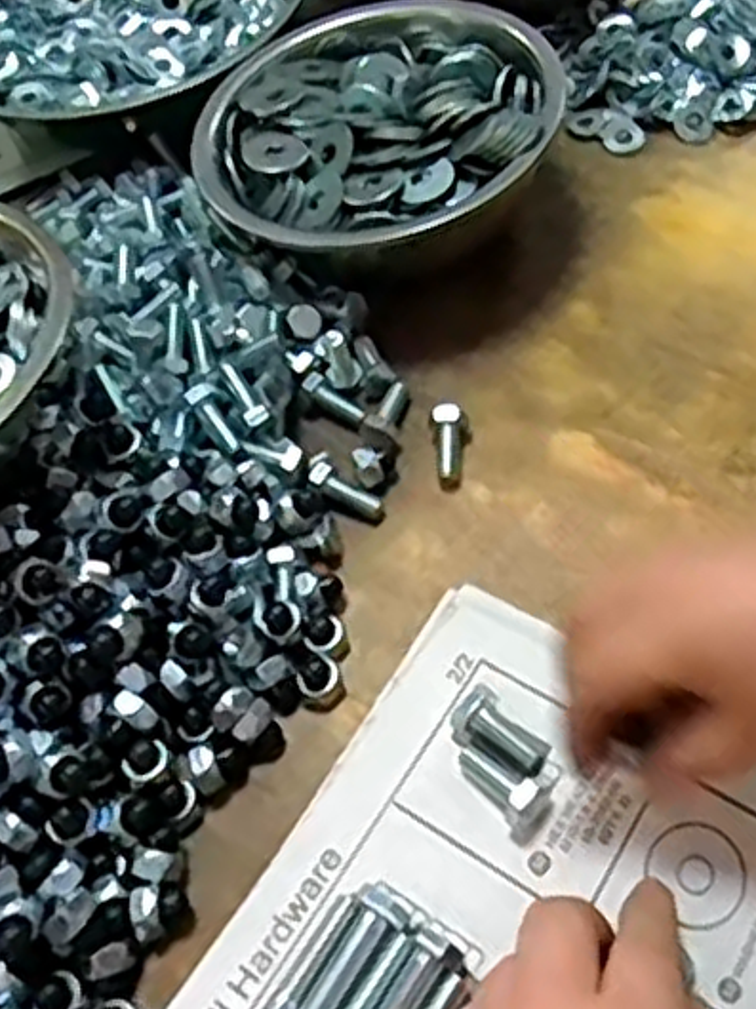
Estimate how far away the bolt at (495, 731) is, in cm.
36.9
